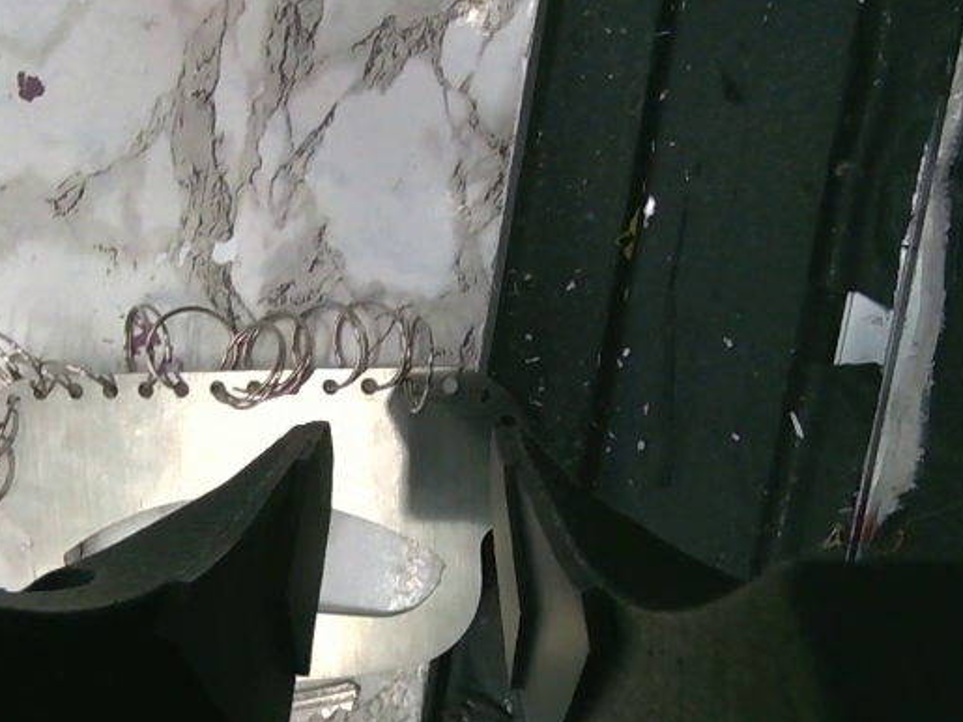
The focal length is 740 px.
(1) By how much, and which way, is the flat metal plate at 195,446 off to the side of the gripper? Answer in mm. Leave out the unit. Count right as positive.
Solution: -61
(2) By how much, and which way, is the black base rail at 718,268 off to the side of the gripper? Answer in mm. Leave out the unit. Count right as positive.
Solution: 71
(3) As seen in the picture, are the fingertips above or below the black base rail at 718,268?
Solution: below
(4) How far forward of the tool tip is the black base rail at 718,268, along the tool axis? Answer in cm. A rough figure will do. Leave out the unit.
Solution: 4
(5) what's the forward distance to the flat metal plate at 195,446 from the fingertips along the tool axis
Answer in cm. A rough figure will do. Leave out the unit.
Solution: 3
